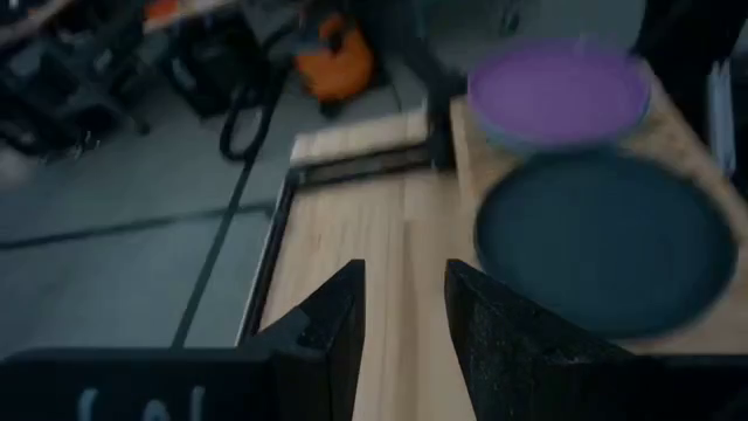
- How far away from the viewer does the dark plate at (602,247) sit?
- About 329 mm.
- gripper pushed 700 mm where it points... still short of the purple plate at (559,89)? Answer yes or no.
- No.
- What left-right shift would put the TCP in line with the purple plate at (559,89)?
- 205 mm to the right.
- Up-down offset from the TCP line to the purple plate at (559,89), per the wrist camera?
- 42 mm up.
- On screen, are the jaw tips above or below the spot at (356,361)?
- Above.
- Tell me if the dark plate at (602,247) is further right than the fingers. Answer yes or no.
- Yes.
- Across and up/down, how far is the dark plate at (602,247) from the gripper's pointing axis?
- 186 mm to the right, 84 mm down.
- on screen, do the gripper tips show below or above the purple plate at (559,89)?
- Below.
